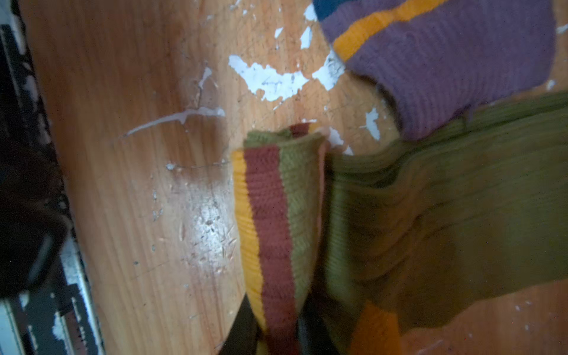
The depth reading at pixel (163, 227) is 4 inches.
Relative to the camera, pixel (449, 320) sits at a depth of 4 inches.
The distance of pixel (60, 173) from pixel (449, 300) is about 8 inches.
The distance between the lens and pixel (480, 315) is 4 inches.
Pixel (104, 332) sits 4 inches from the camera.
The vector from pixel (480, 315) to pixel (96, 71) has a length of 9 inches.
